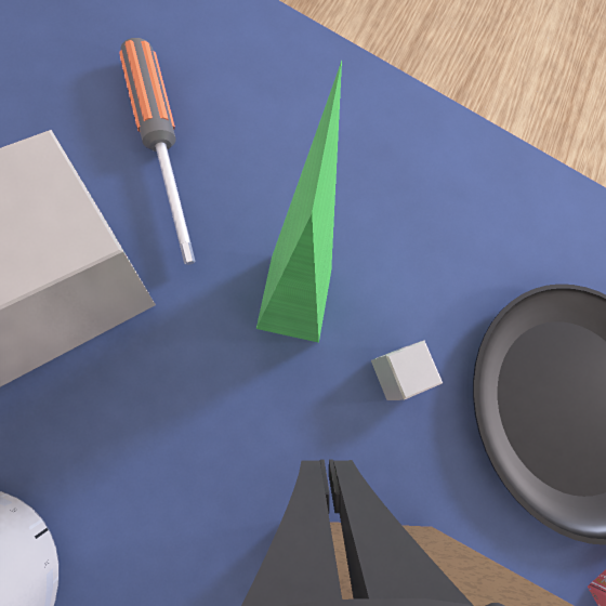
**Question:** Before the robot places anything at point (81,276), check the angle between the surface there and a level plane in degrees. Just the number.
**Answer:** 89

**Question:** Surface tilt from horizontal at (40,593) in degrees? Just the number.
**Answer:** 90

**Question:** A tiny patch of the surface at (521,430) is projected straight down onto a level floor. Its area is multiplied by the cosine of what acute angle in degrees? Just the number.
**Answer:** 0

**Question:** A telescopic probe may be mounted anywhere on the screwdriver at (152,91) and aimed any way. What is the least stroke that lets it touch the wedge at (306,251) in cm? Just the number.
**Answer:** 3.6

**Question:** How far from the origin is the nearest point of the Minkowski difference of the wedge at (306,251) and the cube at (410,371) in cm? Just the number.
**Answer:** 2.9

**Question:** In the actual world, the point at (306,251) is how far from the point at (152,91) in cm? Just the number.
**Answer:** 16.1

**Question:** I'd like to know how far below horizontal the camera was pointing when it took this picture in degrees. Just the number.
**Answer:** 72

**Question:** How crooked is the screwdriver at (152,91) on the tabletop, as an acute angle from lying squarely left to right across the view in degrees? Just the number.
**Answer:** 73

